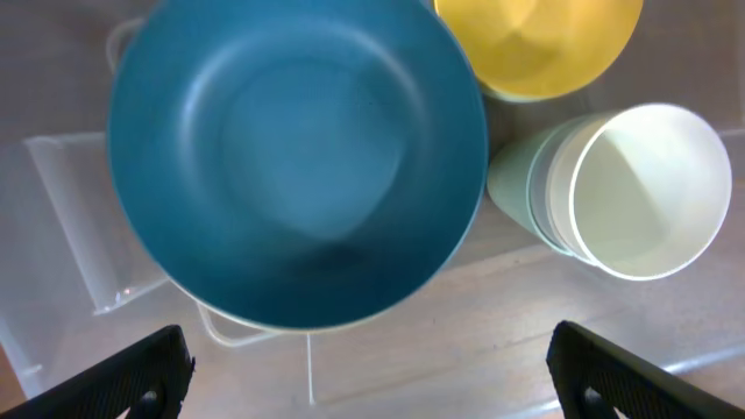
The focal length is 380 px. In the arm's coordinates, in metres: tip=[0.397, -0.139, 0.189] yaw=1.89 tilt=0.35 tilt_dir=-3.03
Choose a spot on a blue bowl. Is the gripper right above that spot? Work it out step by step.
Blue bowl: at (298, 141)
Spot straight below the gripper: (354, 231)
Error right in the picture ~ -0.038 m
Error up in the picture ~ 0.061 m
Picture right, in the arm's axes = (cos(yaw), sin(yaw)) = (cos(1.89), sin(1.89)) = (-0.314, 0.949)
Picture up, in the arm's axes = (-sin(yaw), cos(yaw)) = (-0.949, -0.314)
Move = error right * picture right + error up * picture up = -0.038 * (-0.314, 0.949) + 0.061 * (-0.949, -0.314) = (-0.046, -0.055) m
Goal = tip + move = (0.397, -0.139) + (-0.046, -0.055) = (0.351, -0.194) m
Distance to move = sqrt((-0.046)**2 + (-0.055)**2) = 0.072 m
Lined up (within 0.02 m)? 0.072 >= 0.02, so no
